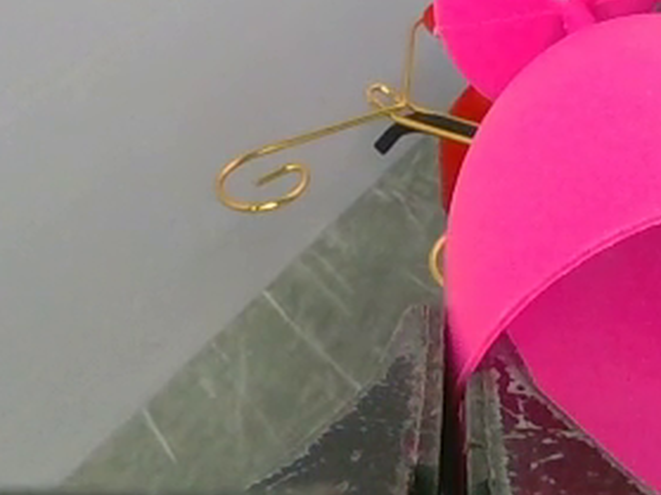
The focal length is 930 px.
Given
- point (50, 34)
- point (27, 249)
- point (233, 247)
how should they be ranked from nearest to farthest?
point (50, 34) → point (27, 249) → point (233, 247)

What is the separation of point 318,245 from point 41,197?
0.311m

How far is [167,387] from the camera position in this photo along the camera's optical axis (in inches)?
32.13

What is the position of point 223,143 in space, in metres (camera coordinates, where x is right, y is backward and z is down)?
(-0.084, -0.766, -0.084)

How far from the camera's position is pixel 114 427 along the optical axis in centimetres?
79.3

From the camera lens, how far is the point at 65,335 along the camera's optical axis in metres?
0.717

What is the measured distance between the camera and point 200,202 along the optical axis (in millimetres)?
773

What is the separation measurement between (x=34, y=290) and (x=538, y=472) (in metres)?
0.636

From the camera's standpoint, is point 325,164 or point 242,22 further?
point 325,164

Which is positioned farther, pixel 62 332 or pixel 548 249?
pixel 62 332

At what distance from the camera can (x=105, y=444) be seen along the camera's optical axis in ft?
2.586

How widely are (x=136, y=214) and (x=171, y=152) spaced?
2.10 inches

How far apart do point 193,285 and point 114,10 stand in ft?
0.827

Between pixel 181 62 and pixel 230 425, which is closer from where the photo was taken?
pixel 181 62

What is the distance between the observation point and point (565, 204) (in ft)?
0.384

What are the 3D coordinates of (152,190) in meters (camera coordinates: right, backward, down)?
(-0.132, -0.727, -0.044)

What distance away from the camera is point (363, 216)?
3.029 ft

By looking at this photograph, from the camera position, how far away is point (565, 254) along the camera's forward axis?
109mm

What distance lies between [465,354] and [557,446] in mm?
30

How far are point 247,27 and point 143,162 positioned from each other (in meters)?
0.133

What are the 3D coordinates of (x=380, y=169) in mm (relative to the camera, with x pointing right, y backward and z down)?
(52, -951, -80)

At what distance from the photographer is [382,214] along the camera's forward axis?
3.023 feet

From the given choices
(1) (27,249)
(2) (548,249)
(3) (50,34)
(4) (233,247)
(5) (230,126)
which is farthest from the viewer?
(4) (233,247)
